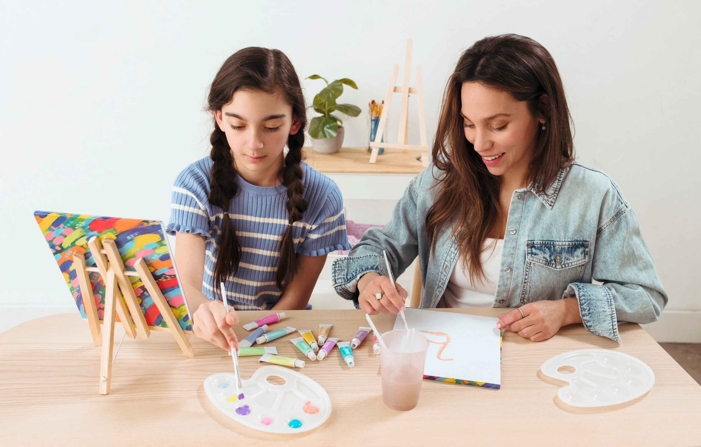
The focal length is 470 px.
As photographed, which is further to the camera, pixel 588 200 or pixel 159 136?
pixel 159 136

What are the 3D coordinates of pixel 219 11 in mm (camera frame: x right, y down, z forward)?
(-582, -944, 2086)

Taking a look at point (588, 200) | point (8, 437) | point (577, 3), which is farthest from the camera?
point (577, 3)

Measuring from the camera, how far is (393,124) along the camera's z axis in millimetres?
2229

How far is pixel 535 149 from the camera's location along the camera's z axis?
3.60 ft

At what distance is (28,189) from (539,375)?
2447mm

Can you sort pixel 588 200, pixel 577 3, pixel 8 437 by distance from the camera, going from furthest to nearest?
pixel 577 3, pixel 588 200, pixel 8 437

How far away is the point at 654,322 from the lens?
2486 mm

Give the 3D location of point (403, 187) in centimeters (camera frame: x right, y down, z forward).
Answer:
(22, -15, 197)

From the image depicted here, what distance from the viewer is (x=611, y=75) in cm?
212

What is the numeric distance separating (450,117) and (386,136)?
1009 mm

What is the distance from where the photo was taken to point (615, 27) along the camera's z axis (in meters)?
2.06

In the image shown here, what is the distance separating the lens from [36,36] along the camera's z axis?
2.11m

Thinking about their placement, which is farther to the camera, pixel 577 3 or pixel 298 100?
pixel 577 3

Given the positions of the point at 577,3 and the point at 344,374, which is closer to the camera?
the point at 344,374

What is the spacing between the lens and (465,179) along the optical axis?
44.7 inches

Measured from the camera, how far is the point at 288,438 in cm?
67

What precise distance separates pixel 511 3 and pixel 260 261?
1.62 m

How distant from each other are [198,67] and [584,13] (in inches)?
68.5

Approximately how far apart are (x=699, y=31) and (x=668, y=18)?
0.15m

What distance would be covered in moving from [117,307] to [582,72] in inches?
83.3

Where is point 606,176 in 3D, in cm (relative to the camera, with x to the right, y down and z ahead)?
(59, -11, 109)

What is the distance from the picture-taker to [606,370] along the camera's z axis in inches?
32.4
